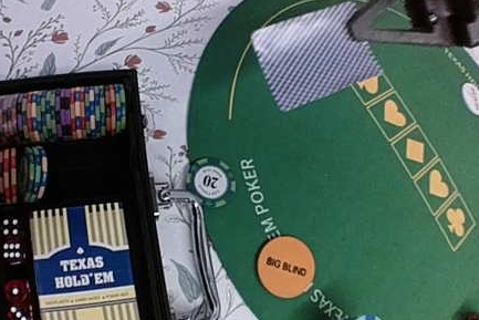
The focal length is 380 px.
Query: The green chip seen at (211, 182): how wide? (Unit: meters)
Result: From the image, the width of the green chip seen at (211, 182) is estimated at 0.042 m.
Query: Work out how far the metal handle seen at (167, 196) is from the orange disc seen at (285, 260). (Unit: meters)
Result: The distance of the metal handle seen at (167, 196) from the orange disc seen at (285, 260) is about 0.106 m.
Query: Estimate the distance between the camera and the metal handle seen at (167, 196). (Unit: meters)
Result: The camera sees the metal handle seen at (167, 196) at a depth of 0.266 m.
Query: Work out how far the green chip seen at (211, 182) is from the black case seen at (101, 171). (Unit: meters)
Result: The distance separating the green chip seen at (211, 182) and the black case seen at (101, 171) is roughly 0.086 m.
